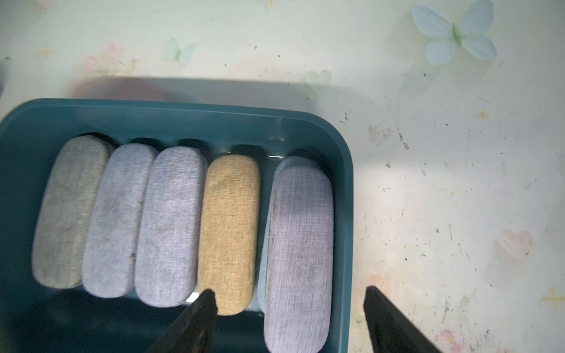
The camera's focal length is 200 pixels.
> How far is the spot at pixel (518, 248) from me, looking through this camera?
23.1 cm
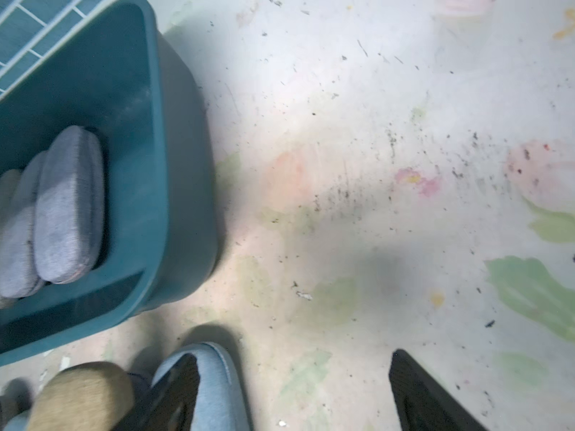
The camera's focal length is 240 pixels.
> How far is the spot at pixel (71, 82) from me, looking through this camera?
25.5 cm
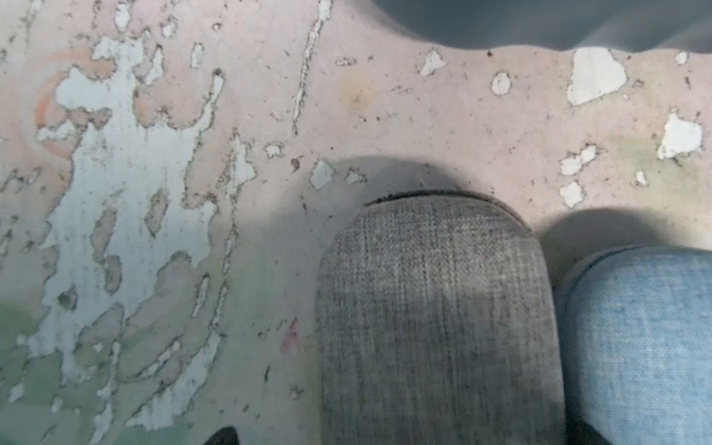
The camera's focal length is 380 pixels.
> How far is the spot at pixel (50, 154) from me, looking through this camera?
12.3 cm
